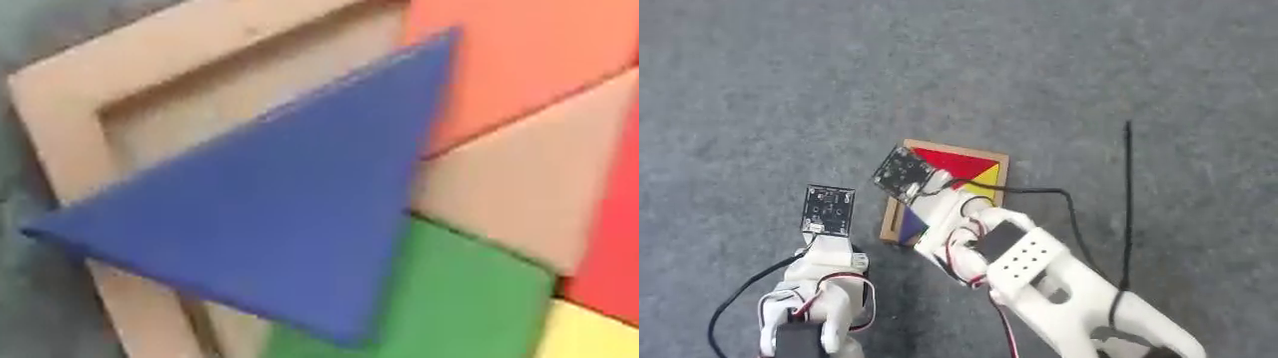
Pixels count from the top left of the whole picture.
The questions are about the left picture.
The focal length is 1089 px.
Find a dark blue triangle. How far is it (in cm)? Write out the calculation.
Pixel: (257, 200)
Edges: (239, 125), (341, 346)
Size in pixels = √((341 - 239)² + (346 - 125)²) = 243 px
True size ≈ 3.4 cm
Depth = focal length · true size / size in pixels = 1089 · 3.4 / 243 = 15.2 cm
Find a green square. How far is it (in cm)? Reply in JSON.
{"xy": [430, 349], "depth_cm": 16.0}
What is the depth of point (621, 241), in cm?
16.4
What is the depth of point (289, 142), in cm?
15.2
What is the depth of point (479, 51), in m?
0.164
